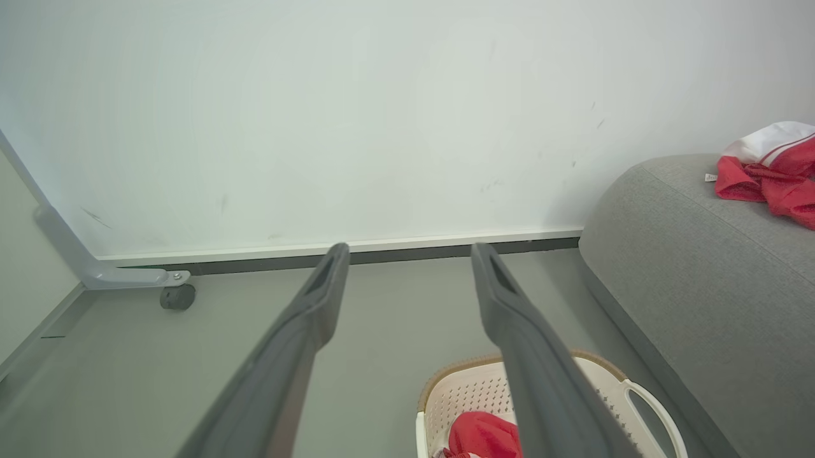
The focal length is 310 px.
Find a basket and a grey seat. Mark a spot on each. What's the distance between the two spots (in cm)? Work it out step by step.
Basket: pixel (468, 387), depth ≈ 45.0 cm
Grey seat: pixel (700, 272), depth ≈ 42.6 cm
Offset across the image ≈ 37.0 cm
Depth offset = 45.0 - 42.6 = 2.4 cm
Straight-line distance = √(offset across the image² + depth offset²) = √(37.0² + 2.4²) = 37.1 cm
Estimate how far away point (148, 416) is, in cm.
47.7
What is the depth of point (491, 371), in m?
0.44
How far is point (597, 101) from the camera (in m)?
0.60
